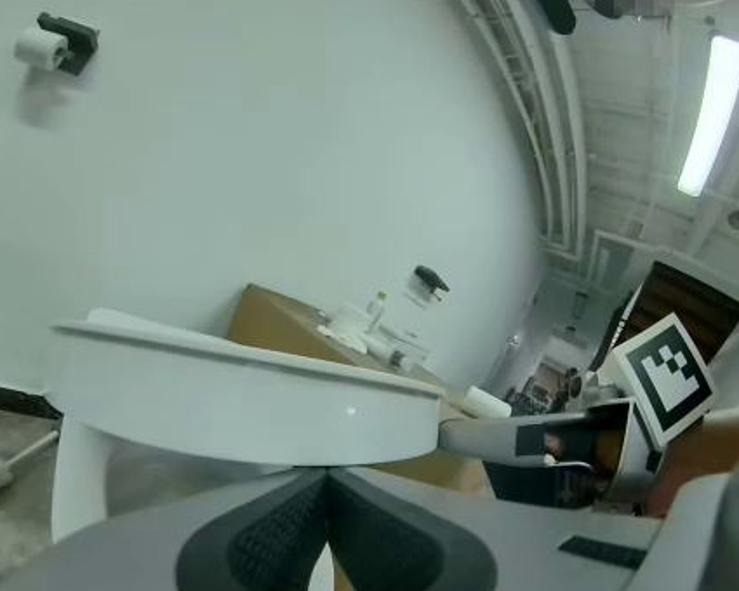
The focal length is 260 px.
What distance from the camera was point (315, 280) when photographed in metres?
1.025

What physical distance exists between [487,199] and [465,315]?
893mm

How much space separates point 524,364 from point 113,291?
593.1cm

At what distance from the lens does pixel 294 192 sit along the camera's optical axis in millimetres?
859

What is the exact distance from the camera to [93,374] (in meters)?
0.065

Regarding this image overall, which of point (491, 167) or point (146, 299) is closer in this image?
point (146, 299)

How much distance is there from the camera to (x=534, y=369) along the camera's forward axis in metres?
4.921

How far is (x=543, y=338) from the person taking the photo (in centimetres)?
467.4

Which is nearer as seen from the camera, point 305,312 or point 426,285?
point 305,312

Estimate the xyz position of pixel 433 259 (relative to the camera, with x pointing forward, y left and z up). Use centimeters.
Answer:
(156.0, -37.4, 21.0)

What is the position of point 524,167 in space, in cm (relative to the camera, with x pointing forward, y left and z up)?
(211.6, -133.9, 111.2)

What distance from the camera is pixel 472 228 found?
176.7cm

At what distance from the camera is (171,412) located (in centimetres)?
7.8

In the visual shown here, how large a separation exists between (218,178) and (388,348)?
70.5cm

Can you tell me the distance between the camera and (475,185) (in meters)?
1.640

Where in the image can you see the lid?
(240, 385)

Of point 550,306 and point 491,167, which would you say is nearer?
point 491,167

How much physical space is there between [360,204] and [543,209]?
2719 millimetres
